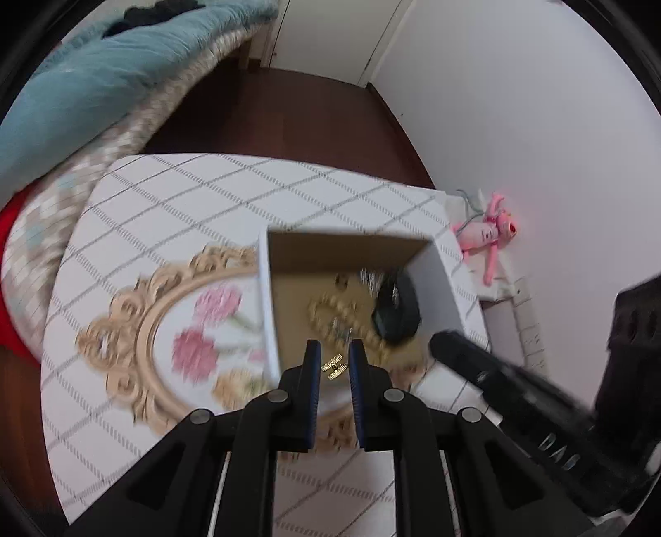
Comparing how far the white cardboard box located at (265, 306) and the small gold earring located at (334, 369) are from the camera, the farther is the small gold earring.
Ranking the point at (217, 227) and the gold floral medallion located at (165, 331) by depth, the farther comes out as the point at (217, 227).
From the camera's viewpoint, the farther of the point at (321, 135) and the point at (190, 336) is the point at (321, 135).
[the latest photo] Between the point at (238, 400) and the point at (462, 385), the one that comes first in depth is the point at (238, 400).
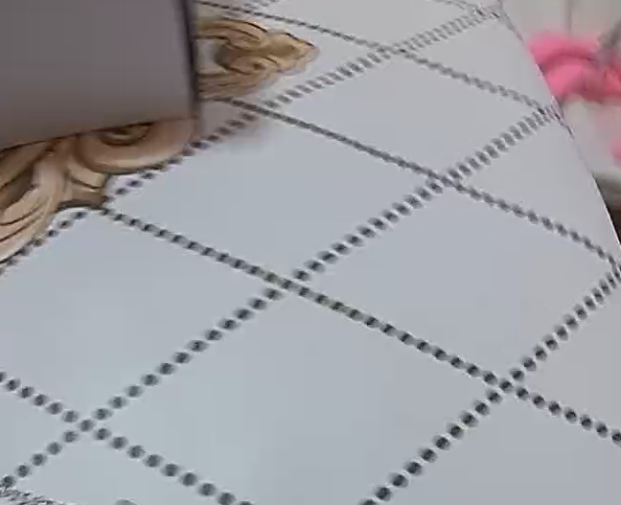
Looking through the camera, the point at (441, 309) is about 152 mm away.
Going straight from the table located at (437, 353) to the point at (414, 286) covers 19 mm.
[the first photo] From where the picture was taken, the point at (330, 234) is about 205 mm away.
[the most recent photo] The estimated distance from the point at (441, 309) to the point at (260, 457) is 61 mm.
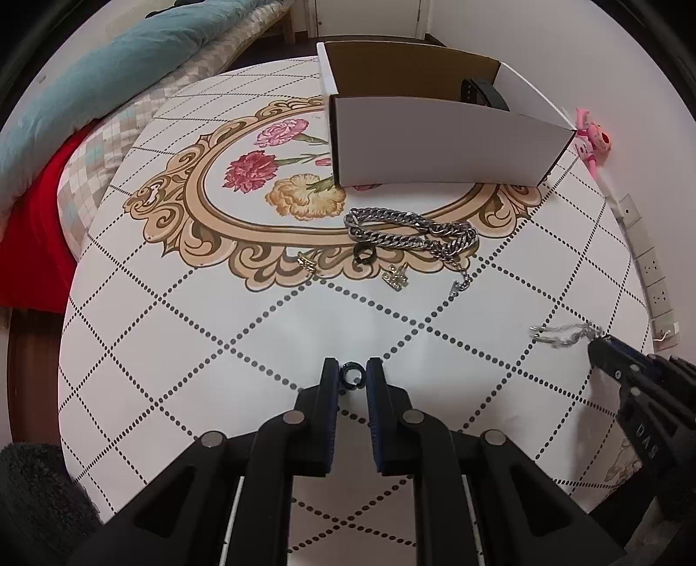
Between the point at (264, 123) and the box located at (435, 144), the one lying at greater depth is the point at (264, 123).
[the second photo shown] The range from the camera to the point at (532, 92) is 210 mm.
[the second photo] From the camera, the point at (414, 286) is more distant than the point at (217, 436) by 27 mm.
